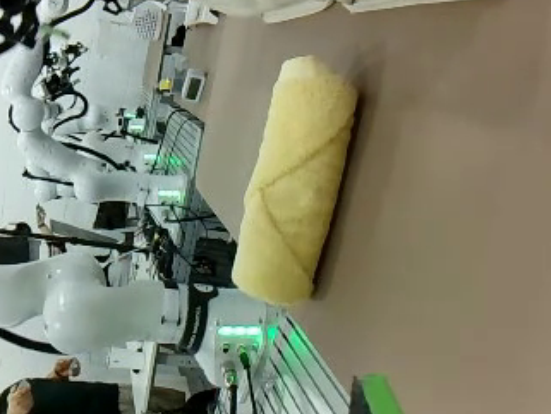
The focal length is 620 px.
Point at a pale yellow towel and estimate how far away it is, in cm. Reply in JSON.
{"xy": [297, 174], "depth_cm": 54.4}
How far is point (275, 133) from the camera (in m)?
0.556
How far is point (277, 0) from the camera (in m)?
0.687
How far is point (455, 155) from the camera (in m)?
0.389
